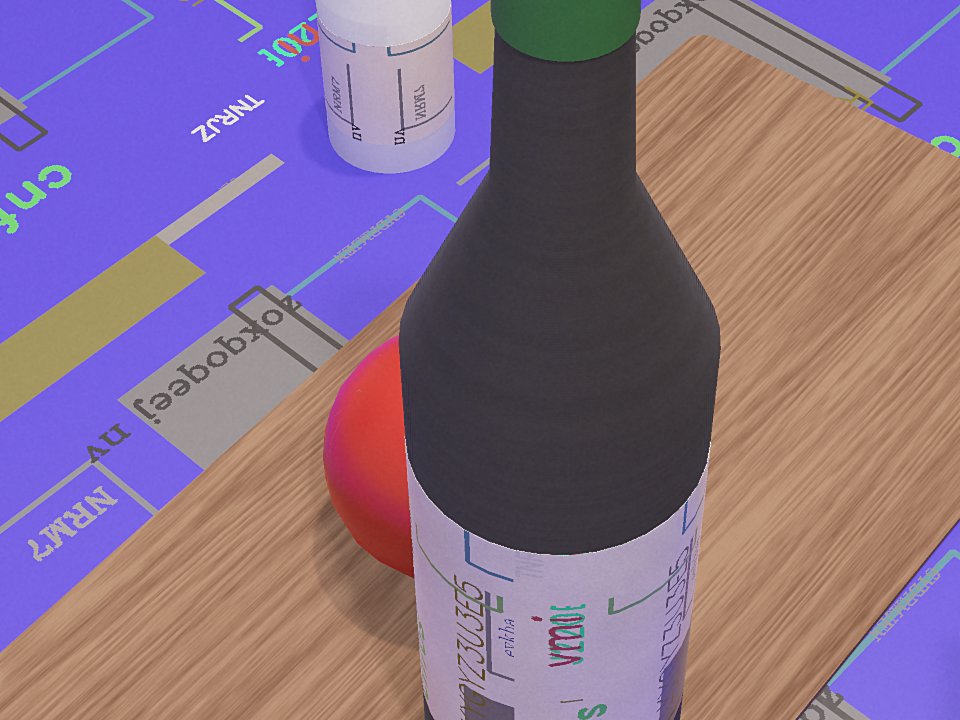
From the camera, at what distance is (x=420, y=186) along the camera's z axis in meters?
0.792

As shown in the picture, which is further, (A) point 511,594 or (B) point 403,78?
(B) point 403,78

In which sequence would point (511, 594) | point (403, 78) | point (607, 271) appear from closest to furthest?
point (607, 271) < point (511, 594) < point (403, 78)

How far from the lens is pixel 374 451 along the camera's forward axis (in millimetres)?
622

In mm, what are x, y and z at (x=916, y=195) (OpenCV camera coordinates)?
(164, -62, 780)

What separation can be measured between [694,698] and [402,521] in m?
0.107

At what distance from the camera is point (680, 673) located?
0.575 metres

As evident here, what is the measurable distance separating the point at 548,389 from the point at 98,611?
0.259 m

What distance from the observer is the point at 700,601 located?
66.3 centimetres

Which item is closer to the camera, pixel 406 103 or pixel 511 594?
pixel 511 594

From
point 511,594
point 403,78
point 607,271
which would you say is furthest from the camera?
point 403,78

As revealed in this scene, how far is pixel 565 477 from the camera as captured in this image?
470 mm

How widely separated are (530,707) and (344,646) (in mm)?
121

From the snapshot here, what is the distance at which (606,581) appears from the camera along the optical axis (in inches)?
19.84

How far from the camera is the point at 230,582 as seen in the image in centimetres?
67.1

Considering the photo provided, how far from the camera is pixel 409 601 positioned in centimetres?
66.5

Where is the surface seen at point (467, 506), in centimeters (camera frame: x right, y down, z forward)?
(-0.3, 3.5, 49.0)

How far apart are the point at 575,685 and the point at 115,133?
36.6cm

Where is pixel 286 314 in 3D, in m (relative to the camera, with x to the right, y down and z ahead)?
(-0.070, -0.016, 0.750)

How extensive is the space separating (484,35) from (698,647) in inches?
11.97

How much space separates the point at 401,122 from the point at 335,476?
188 millimetres

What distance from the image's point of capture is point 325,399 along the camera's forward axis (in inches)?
28.34

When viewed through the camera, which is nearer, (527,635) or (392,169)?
(527,635)
